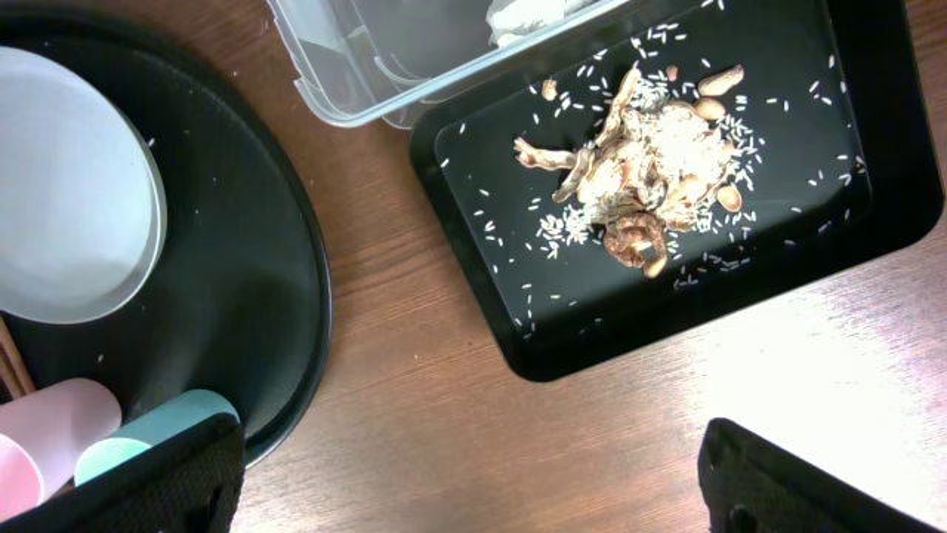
Counting only the direction the gripper points, the round black tray near [222, 330] is ahead of the jaw tips by 9 in.
For alignment with the round black tray near [222, 330], the direction of travel is left.
